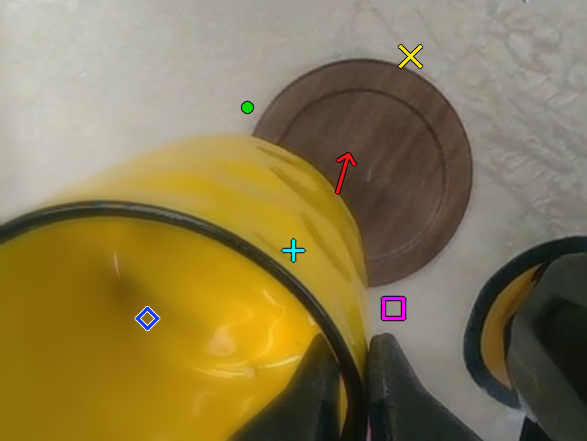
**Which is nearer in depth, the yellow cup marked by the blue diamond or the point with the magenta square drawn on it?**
yellow cup marked by the blue diamond

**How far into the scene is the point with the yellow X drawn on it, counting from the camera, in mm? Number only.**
260

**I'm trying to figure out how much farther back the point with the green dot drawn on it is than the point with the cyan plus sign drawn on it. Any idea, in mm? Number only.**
131

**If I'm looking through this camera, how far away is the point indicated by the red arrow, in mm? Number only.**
261

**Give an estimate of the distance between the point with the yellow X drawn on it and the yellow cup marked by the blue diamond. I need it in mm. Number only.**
143

